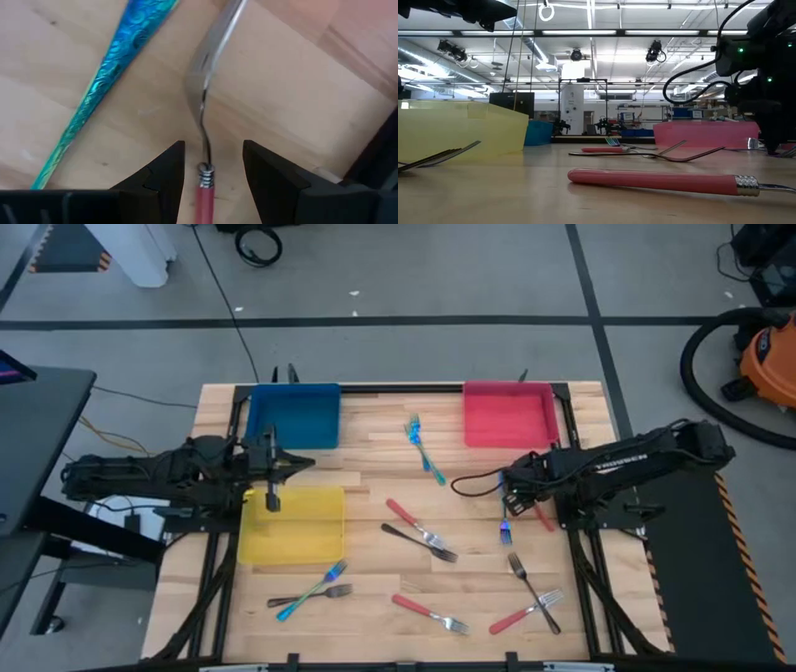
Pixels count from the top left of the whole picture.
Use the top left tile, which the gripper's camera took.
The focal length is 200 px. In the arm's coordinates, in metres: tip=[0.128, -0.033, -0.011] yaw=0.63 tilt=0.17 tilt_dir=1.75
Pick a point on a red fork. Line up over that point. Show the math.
Red fork: at (205, 198)
Where the gripper would land: (216, 146)
Offset right in the image ≈ -0.006 m
Offset up in the image ≈ -0.029 m
Image right, in the arm's axes = (cos(yaw), sin(yaw)) = (cos(0.63), sin(0.63)) = (0.808, 0.589)
Image up, in the arm's axes = (-sin(yaw), cos(yaw)) = (-0.589, 0.808)
Move = offset right × image right + offset up × image up = -0.006 × (0.808, 0.589) + (-0.029) × (-0.589, 0.808) = (0.012, -0.027) m
Goal = tip + move = (0.128, -0.033) + (0.012, -0.027) = (0.140, -0.060) m
Length of the move = √(0.012² + (-0.027)²) = 0.030 m
Lined up already (within 0.02 m)? 0.030 ≥ 0.02, so no
